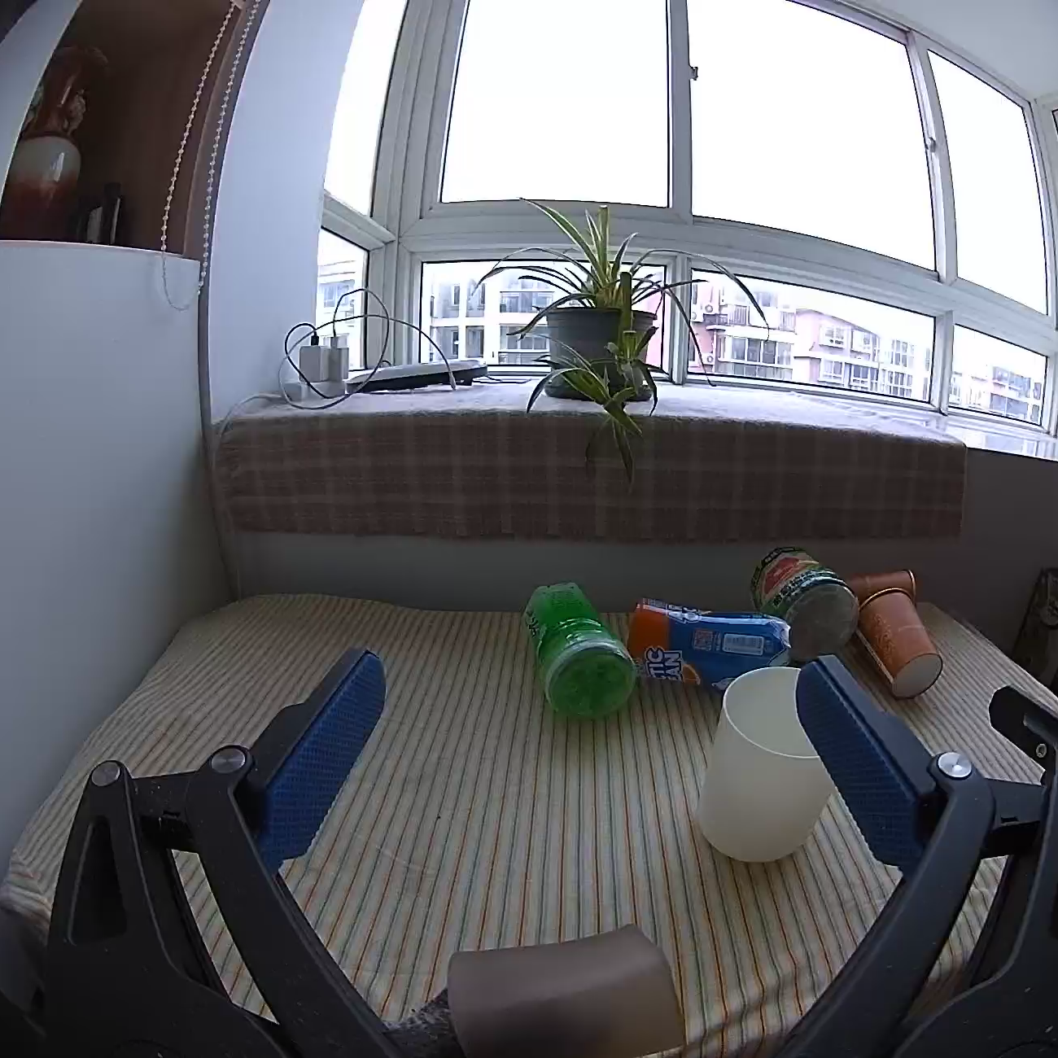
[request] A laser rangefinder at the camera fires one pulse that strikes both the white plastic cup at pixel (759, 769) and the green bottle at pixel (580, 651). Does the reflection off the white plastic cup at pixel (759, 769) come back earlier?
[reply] yes
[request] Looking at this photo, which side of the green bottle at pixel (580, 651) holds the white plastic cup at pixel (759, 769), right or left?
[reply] right
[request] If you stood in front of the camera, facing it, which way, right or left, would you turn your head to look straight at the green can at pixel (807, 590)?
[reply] left
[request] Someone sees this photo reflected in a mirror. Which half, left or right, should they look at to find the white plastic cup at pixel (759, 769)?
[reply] left
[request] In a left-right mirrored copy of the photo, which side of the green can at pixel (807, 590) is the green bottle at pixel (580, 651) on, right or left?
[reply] right
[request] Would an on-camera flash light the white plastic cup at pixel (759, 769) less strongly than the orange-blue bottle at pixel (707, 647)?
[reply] no
